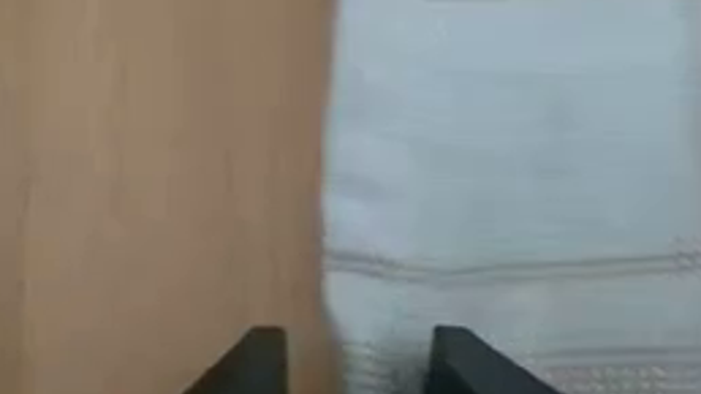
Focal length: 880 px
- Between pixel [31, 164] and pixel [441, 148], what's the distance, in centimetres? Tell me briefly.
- Straight-line distance, pixel [31, 164] to pixel [441, 148]: 6.3cm.
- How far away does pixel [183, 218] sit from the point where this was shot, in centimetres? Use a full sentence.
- Measured from the camera, pixel [183, 218] is 12.7cm away.
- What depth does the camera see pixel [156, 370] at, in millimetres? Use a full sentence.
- The distance between the lens and pixel [156, 370] is 123mm.
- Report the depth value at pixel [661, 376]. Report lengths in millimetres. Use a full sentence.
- The estimated depth of pixel [661, 376] from the camera is 110mm.
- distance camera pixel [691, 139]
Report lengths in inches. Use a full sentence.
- The depth of pixel [691, 139] is 4.6in.
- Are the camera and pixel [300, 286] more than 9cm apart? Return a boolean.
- True
